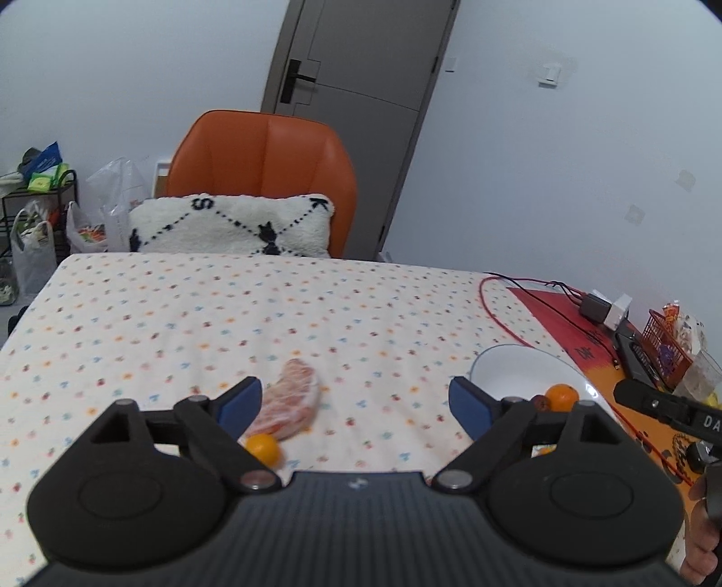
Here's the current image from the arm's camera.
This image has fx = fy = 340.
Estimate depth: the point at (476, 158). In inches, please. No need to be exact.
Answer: About 52 inches.
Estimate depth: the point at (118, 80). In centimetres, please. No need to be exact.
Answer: I'd estimate 106 centimetres.
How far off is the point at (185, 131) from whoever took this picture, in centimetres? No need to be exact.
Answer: The camera is 137 centimetres from the point at (185, 131).
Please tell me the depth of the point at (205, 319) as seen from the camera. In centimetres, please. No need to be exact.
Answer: I'd estimate 32 centimetres.
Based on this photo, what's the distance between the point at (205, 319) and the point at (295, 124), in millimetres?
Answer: They're about 679 millimetres apart.
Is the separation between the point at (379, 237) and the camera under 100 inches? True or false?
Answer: true
